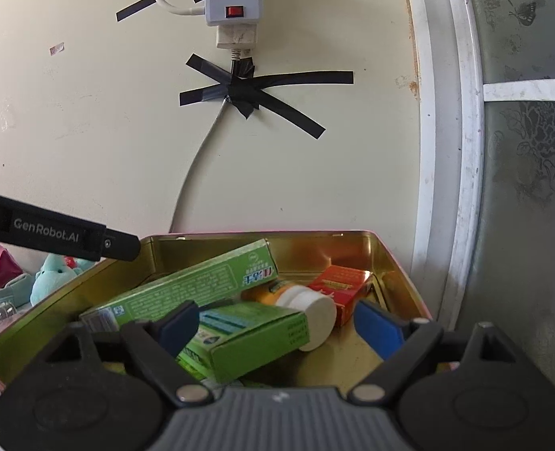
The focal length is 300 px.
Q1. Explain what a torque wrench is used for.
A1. A torque wrench is used to tighten a bolt or nut to a specific torque.

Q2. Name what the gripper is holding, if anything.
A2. Nothing

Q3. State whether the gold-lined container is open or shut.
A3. The gold-lined container is open.

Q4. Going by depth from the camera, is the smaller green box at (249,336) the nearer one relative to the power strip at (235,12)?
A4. yes

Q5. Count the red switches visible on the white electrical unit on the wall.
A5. There is one red switch.

